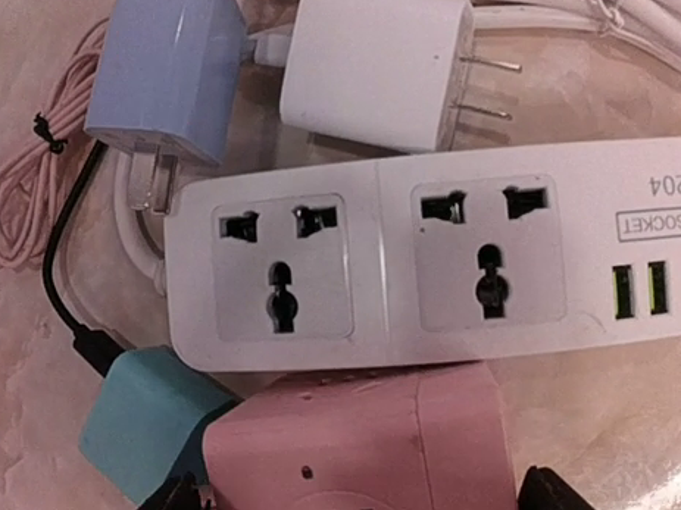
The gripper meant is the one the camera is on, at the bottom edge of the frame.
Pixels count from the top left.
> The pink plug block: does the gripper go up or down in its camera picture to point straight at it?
Up.
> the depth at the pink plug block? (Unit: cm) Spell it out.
Eight centimetres.
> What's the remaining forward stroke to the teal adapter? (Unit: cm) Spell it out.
Four centimetres.
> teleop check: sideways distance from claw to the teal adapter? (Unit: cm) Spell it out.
Five centimetres to the left.
